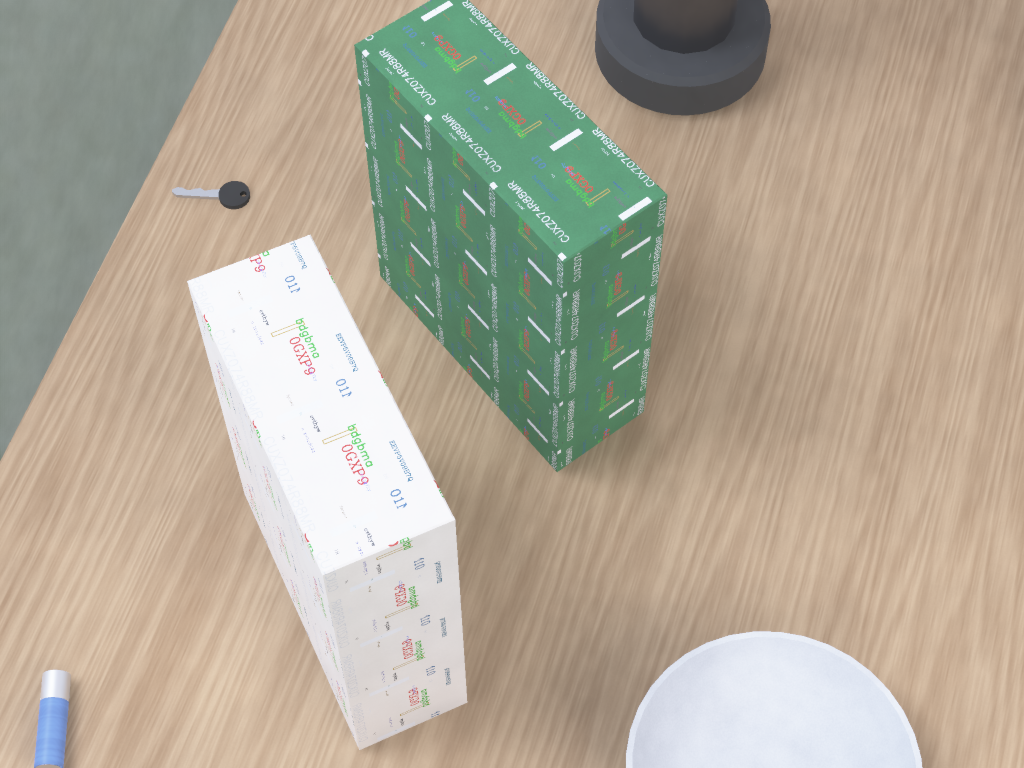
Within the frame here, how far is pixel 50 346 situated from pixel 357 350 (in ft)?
3.360

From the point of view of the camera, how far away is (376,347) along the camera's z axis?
108.1 cm

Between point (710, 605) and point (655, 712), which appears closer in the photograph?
point (655, 712)

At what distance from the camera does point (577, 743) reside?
961mm

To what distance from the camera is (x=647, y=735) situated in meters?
0.934

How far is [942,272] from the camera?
1.105 metres

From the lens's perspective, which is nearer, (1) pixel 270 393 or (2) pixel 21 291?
(1) pixel 270 393

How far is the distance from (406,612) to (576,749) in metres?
0.159

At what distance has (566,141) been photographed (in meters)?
0.900

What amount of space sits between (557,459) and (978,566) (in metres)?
0.230

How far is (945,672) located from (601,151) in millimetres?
324

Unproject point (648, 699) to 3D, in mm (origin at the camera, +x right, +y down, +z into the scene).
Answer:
(67, 154, 932)

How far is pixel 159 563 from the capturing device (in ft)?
3.322

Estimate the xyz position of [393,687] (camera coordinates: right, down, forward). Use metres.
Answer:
(-0.057, 0.145, 0.912)

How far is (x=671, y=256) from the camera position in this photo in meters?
1.112

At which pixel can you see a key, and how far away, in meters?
(223, 194), 1.132 meters

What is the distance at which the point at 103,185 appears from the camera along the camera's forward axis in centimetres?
181.3

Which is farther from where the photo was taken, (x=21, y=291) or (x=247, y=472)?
(x=21, y=291)
